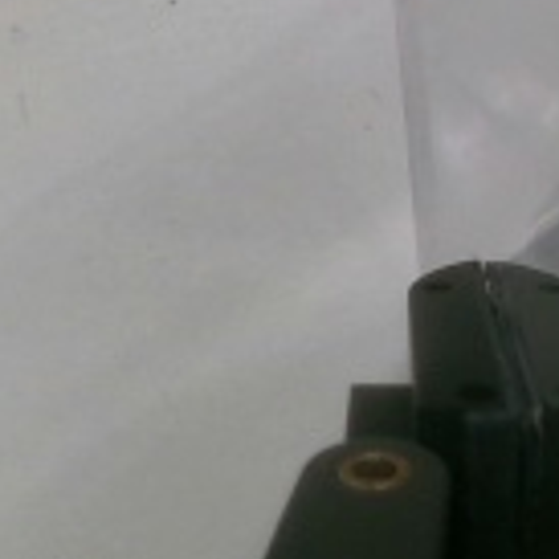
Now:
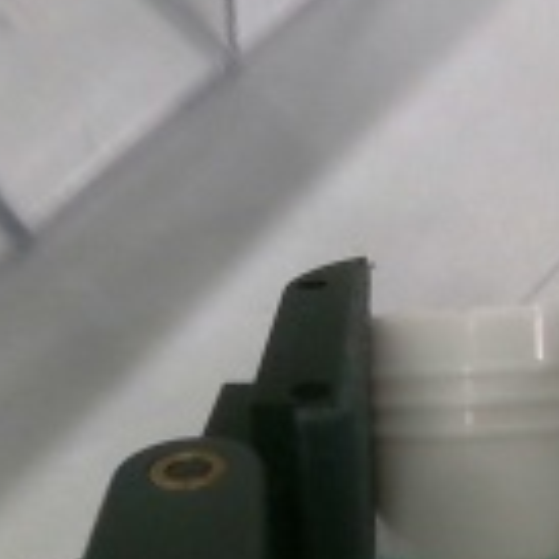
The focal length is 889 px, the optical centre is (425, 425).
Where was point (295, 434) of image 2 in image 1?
on the gripper
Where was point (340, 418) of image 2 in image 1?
on the gripper
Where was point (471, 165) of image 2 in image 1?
out of view
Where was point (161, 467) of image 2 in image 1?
on the gripper
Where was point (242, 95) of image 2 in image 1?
out of view
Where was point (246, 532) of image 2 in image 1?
on the gripper
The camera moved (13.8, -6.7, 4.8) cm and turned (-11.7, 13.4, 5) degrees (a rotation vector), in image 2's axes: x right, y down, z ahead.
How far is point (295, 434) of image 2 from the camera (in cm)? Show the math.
In image 1: it moves with the camera, so can't triangulate
Estimated depth ≈ 7.8 cm
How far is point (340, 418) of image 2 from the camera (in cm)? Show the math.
In image 1: it moves with the camera, so can't triangulate
Estimated depth ≈ 7.8 cm
